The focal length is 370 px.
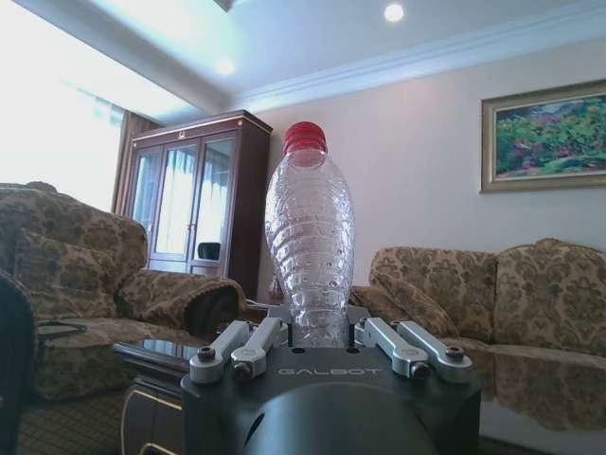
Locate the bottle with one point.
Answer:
[311,242]

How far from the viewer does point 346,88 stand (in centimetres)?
310.3

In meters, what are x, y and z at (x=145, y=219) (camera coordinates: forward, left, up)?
(3.610, 1.488, 0.112)

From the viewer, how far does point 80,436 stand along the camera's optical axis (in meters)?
1.157

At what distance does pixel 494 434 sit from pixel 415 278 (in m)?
1.844

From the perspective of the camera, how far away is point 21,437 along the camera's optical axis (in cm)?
102.4

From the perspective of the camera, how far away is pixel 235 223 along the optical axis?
3019 millimetres

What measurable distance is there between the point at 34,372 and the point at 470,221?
2384 millimetres

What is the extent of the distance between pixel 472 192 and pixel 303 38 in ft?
5.522

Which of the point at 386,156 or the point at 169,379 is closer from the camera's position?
the point at 169,379

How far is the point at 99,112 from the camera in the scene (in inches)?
146.75

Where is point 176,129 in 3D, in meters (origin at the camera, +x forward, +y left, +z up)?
(3.502, 1.148, 0.964)

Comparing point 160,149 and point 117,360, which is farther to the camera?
point 160,149

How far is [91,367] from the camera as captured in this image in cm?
112.3

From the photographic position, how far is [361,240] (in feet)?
8.854

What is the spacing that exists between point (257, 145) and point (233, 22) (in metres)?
0.972

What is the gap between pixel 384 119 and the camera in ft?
9.404

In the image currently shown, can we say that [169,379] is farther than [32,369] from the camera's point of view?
No
